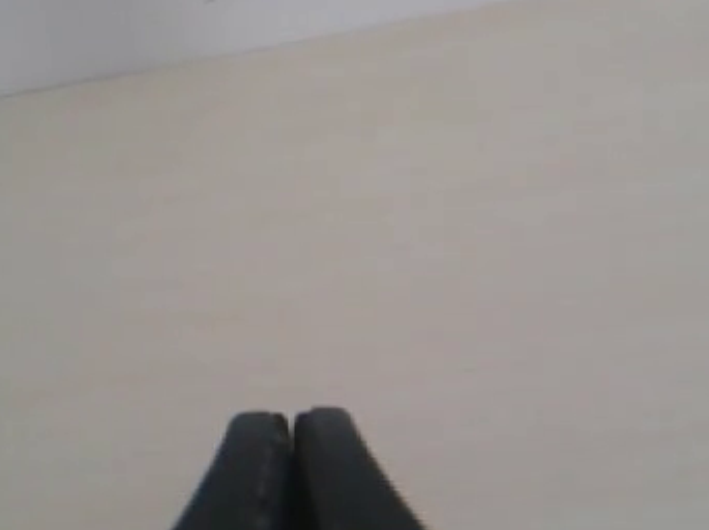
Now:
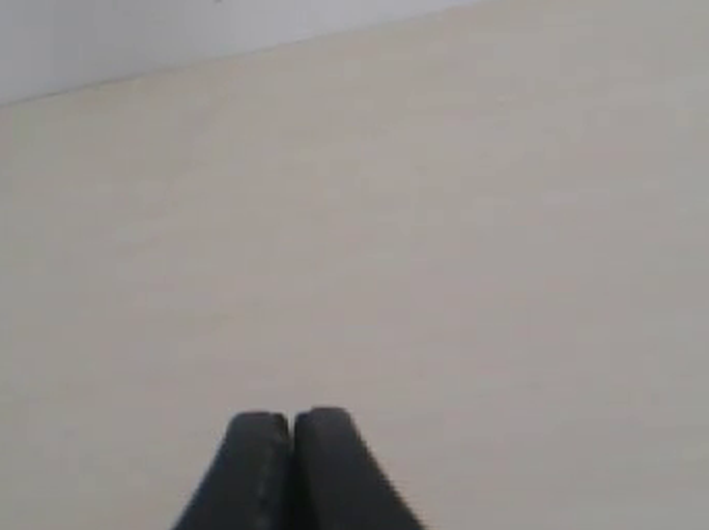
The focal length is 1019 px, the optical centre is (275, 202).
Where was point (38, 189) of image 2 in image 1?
[27, 185]
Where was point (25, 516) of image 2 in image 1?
[11, 513]
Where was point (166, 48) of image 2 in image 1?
[158, 46]
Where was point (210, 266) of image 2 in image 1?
[199, 265]
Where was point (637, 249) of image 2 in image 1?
[625, 257]
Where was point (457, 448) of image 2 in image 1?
[444, 452]
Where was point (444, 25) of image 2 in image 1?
[436, 30]
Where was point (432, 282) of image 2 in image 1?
[421, 286]
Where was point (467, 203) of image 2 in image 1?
[457, 209]
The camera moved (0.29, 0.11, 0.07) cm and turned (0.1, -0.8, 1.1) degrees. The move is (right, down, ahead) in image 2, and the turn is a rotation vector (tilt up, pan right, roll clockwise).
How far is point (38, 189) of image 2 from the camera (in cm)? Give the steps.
In image 1: (27, 185)
Lens distortion: small
Corrected for the turn = (27, 185) rotated by (-0.1, 0.8, -1.1) degrees = (42, 191)
Parallax in x = 42 − 38 = 4 px, too small to triangulate
Depth by eye ≈ 62.7 cm
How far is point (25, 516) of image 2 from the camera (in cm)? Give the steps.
In image 1: (11, 513)
Lens distortion: small
Corrected for the turn = (11, 513) rotated by (-0.1, 0.8, -1.1) degrees = (32, 519)
Parallax in x = 32 − 25 = 7 px, too small to triangulate
Depth by eye ≈ 39.4 cm
